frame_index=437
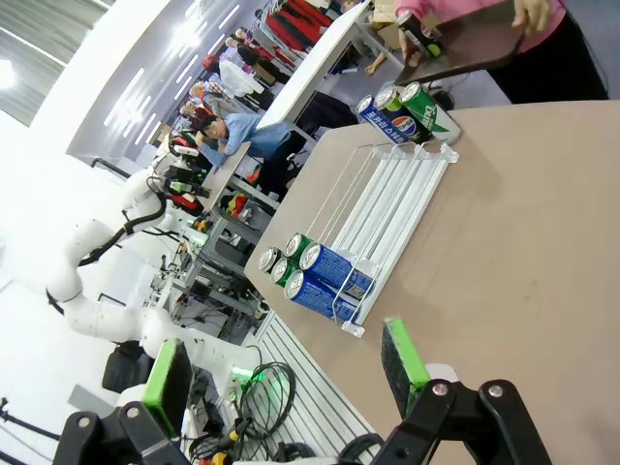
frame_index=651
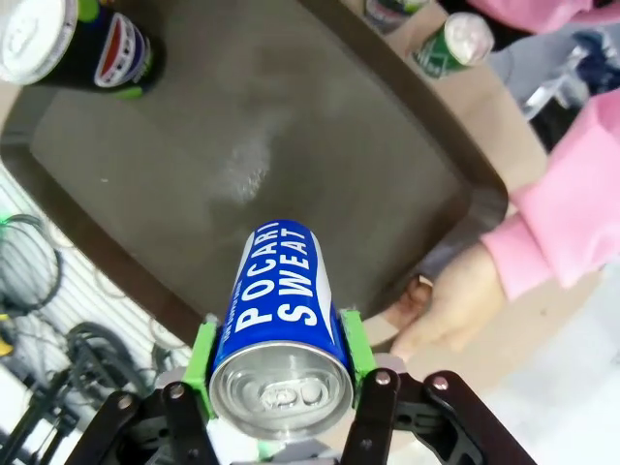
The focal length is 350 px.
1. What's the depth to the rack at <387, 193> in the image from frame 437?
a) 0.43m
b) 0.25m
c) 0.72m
c) 0.72m
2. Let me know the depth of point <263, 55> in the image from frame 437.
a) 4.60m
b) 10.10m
a) 4.60m
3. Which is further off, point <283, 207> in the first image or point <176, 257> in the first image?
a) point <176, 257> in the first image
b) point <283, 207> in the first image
a) point <176, 257> in the first image
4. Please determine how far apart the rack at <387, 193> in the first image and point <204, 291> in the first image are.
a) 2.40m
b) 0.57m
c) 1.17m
a) 2.40m
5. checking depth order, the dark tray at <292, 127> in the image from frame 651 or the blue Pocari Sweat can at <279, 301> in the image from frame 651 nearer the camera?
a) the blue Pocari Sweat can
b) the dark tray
a) the blue Pocari Sweat can
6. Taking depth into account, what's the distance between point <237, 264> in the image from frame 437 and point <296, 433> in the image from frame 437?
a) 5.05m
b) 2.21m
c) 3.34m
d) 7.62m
b) 2.21m
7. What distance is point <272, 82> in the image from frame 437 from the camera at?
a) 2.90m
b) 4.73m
b) 4.73m
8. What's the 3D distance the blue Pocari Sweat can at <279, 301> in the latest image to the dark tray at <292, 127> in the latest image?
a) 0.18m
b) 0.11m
a) 0.18m
